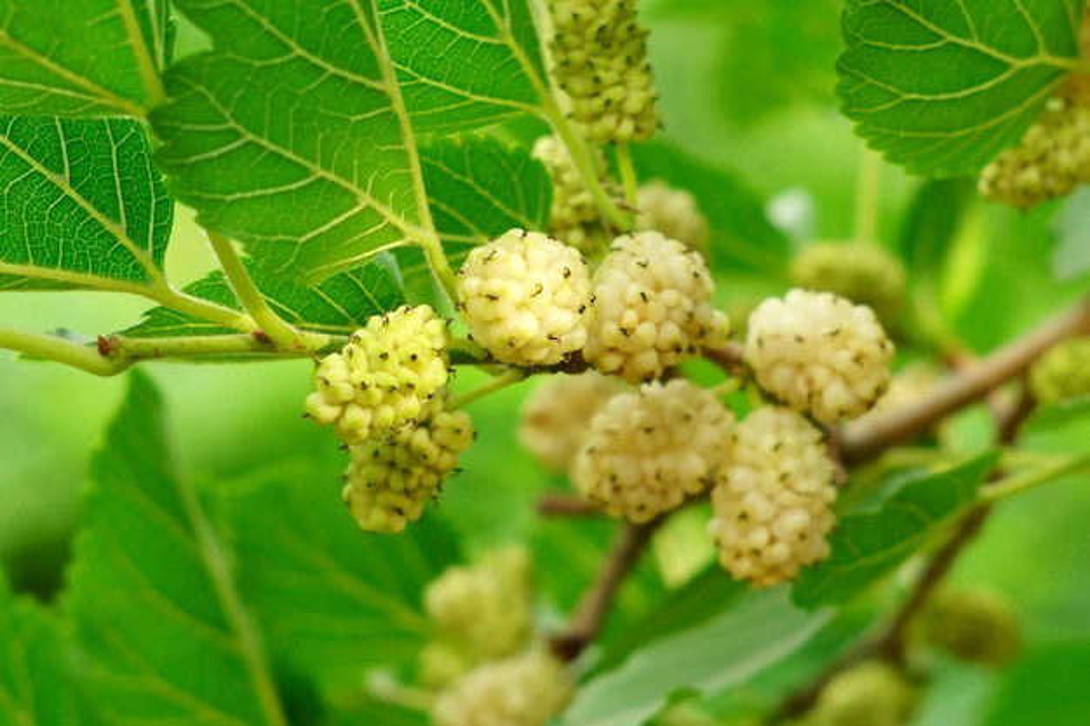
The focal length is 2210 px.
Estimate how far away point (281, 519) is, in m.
0.332
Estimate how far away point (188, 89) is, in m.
0.203
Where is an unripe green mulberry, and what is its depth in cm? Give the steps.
Pixel: (773, 498)
Edge pixels: (761, 585), (786, 410)
Apparent size = sqrt((786 - 761)^2 + (585 - 410)^2) = 177 px
Real size ≈ 1.9 cm
Depth = focal length * real size / apparent size = 2210 * 1.9 / 177 = 23.7 cm
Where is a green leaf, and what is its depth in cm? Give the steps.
Pixel: (289, 300)
Edge pixels: (126, 331), (401, 289)
Apparent size = sqrt((401 - 126)^2 + (331 - 289)^2) = 278 px
Real size ≈ 2.8 cm
Depth = focal length * real size / apparent size = 2210 * 2.8 / 278 = 22.3 cm
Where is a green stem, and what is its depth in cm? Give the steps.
Pixel: (260, 302)
Edge pixels: (206, 230), (305, 350)
Apparent size = sqrt((305 - 206)^2 + (350 - 230)^2) = 156 px
Real size ≈ 1.5 cm
Depth = focal length * real size / apparent size = 2210 * 1.5 / 156 = 21.2 cm
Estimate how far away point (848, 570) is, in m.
0.249
